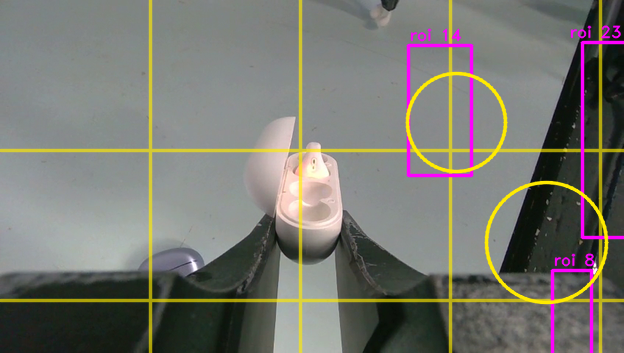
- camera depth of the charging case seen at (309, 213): 11.6 cm
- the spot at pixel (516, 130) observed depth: 36.3 cm
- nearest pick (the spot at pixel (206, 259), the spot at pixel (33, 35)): The spot at pixel (206, 259)
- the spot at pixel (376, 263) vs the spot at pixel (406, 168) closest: The spot at pixel (376, 263)
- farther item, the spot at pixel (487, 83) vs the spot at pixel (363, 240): The spot at pixel (487, 83)
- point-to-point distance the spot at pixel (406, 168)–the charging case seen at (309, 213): 25.7 cm
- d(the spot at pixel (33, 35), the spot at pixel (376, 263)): 50.0 cm
